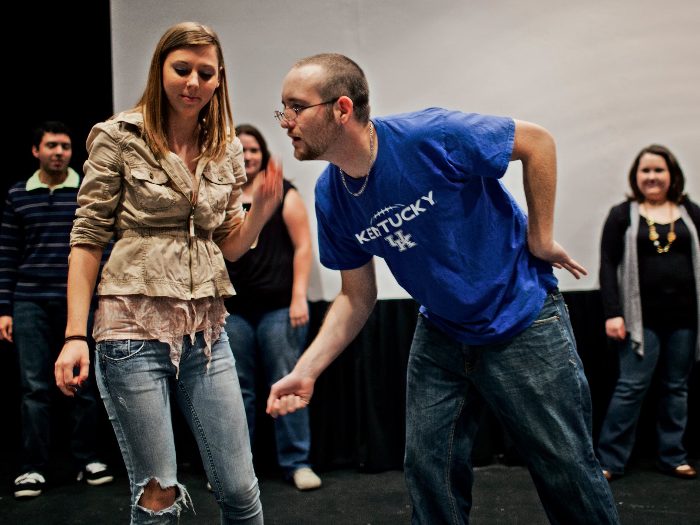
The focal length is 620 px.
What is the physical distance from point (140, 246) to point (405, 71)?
2.32m

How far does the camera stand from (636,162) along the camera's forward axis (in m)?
3.24

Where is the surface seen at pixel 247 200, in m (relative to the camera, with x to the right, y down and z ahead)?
(-0.51, -0.31, 3.11)

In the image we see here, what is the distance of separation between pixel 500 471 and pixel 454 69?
84.3 inches

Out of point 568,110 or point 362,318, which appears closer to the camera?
point 362,318

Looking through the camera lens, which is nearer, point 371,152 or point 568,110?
point 371,152

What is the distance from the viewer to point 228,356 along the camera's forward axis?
1.59 m

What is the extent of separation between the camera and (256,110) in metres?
3.41

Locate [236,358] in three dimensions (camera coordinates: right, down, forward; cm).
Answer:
(-57, 48, 312)

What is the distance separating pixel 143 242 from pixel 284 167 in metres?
2.02

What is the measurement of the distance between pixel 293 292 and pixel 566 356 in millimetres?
1832

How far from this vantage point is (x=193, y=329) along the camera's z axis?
4.93ft

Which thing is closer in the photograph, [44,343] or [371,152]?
[371,152]

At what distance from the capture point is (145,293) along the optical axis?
1445 mm

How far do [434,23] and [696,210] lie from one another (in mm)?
1677

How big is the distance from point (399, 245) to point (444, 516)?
2.25 ft

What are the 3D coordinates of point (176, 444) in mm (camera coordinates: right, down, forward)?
(-921, 968, 3288)

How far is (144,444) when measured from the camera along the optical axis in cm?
142

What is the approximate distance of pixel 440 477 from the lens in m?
1.56

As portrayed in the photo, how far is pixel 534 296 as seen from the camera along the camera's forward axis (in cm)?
151

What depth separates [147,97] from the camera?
59.1 inches
